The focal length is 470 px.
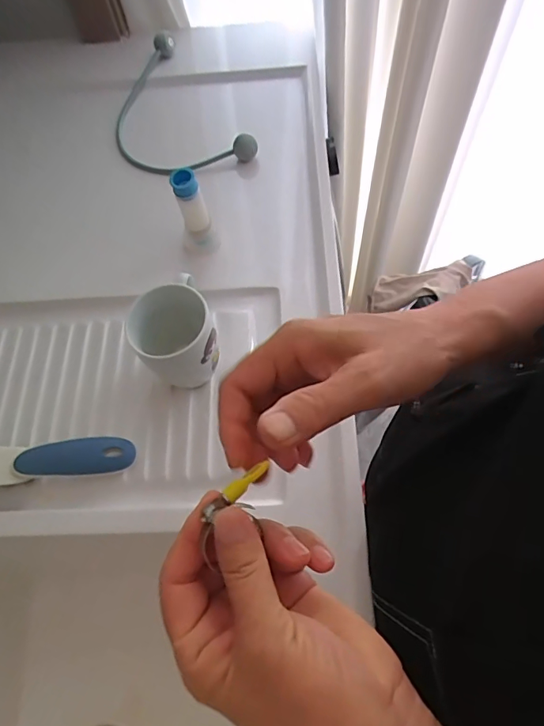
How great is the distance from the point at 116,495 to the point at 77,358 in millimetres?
180

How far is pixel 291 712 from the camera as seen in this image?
0.579 ft

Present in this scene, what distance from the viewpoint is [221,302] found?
55.2cm

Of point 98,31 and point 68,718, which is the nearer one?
point 68,718

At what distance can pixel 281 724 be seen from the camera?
0.587 feet

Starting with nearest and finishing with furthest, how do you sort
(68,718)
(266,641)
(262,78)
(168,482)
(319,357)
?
(266,641) < (319,357) < (168,482) < (68,718) < (262,78)

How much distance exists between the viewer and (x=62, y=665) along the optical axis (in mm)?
547

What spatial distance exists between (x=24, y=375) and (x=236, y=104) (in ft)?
1.81

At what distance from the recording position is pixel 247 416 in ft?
0.78

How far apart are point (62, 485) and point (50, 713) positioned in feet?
0.94

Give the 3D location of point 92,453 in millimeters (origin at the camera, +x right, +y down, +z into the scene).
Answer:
(-178, 90, 464)

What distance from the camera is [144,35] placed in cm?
78.3

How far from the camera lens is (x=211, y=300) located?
21.83 inches

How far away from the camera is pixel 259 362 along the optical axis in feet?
0.77

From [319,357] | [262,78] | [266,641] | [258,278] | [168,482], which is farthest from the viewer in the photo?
[258,278]

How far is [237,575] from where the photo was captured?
0.20 metres

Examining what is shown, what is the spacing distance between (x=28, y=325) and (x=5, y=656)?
375 millimetres

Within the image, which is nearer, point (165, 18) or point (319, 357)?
point (319, 357)

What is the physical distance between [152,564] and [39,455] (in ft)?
0.72

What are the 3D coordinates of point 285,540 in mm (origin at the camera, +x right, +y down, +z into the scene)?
(7, 84, 222)

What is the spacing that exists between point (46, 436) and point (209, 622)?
0.39m

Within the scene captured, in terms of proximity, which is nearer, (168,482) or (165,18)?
(168,482)

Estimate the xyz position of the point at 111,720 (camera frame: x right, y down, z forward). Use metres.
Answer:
(-0.189, 0.420, 0.546)
